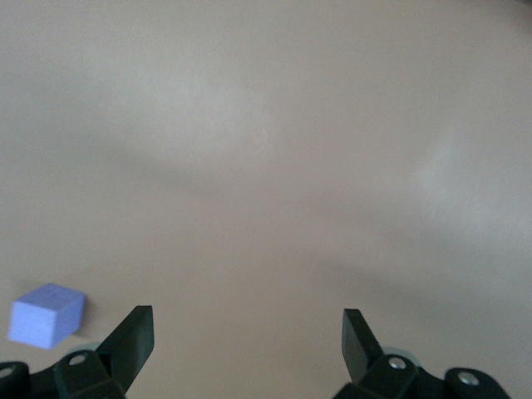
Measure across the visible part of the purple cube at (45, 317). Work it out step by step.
Real span ≈ 8.7 cm
Opposite edges: (38, 347), (54, 284)
Span in the image = sqrt((54 - 38)^2 + (347 - 284)^2) = 65 px
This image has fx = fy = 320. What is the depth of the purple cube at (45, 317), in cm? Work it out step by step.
Distance = focal length * real span / span in the image = 320 * 8.7 / 65 = 42.8 cm
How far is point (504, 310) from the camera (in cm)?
42.0
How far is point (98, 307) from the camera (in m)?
0.48
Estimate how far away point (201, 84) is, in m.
0.42
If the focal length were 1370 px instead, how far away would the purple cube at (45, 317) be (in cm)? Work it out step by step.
Distance = focal length * real span / span in the image = 1370 * 8.7 / 65 = 183.4 cm
